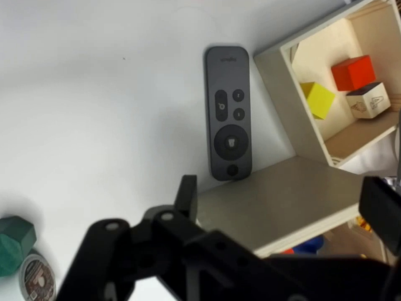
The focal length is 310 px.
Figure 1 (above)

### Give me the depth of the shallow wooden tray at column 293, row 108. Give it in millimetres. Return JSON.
{"answer_mm": 302}

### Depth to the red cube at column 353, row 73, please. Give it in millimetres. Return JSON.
{"answer_mm": 320}

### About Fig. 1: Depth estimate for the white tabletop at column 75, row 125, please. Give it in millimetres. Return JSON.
{"answer_mm": 295}

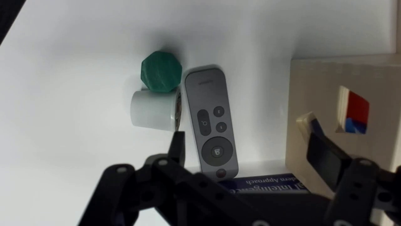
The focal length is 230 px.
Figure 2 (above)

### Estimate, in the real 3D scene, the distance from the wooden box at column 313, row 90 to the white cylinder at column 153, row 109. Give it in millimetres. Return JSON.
{"answer_mm": 162}

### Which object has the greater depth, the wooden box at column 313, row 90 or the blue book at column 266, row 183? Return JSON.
{"answer": "blue book"}

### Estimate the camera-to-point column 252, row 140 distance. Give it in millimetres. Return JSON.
{"answer_mm": 293}

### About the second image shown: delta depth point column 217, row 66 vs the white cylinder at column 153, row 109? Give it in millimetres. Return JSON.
{"answer_mm": 38}

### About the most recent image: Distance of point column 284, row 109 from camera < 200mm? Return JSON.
{"answer": false}

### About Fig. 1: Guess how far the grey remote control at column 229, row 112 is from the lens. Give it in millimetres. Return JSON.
{"answer_mm": 319}

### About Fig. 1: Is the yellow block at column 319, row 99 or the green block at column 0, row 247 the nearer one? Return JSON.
{"answer": "green block"}

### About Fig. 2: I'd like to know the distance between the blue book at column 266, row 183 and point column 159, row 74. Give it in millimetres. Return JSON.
{"answer_mm": 186}

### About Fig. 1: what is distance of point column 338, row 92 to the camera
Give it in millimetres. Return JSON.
{"answer_mm": 351}

